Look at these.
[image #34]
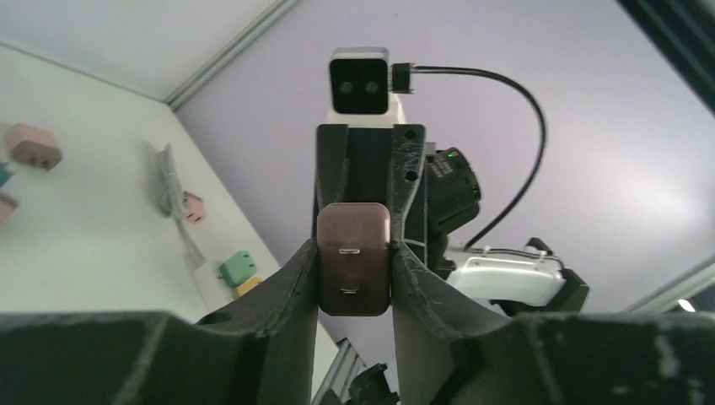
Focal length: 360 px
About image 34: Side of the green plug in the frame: left.
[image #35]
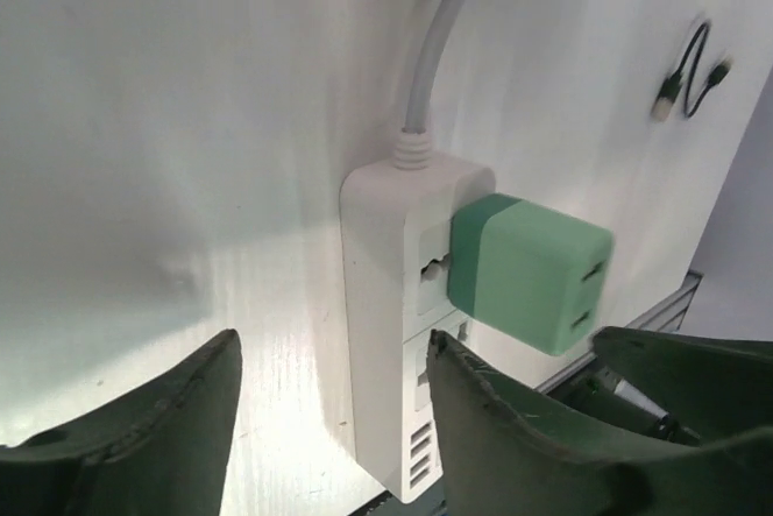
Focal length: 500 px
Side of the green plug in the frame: right.
